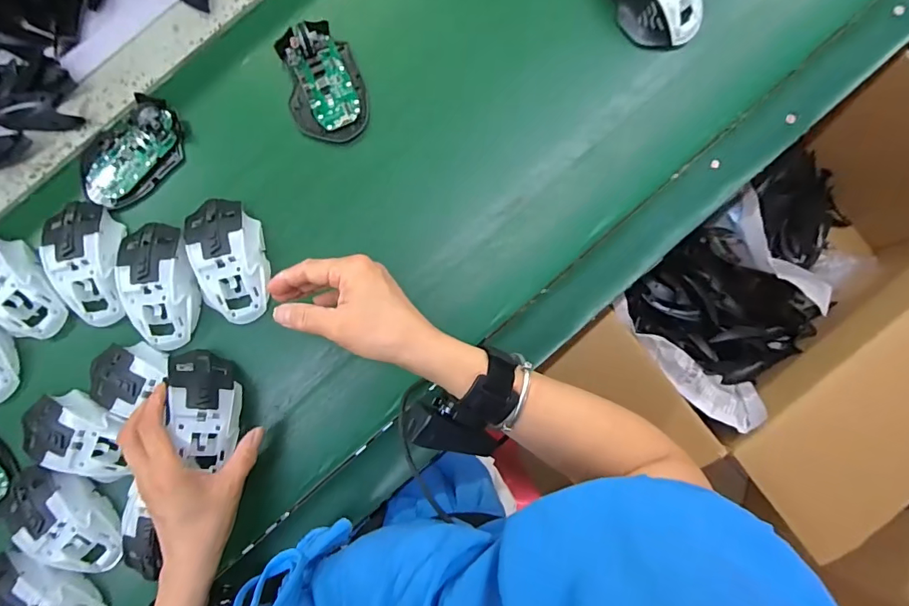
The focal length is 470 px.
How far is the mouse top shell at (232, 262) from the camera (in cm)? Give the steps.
Opposite edges: (215, 199), (242, 324)
True span ≈ 12.0 cm
Span in the image = √((242 − 215)² + (324 − 199)²) = 128 px
Depth = focal length × true span ÷ span in the image = 470 × 12.0 ÷ 128 = 44.1 cm
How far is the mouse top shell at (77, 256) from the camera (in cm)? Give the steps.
Opposite edges: (87, 202), (87, 325)
True span ≈ 11.5 cm
Span in the image = 325 − 202 = 123 px
Depth = focal length × true span ÷ span in the image = 470 × 11.5 ÷ 123 = 43.9 cm
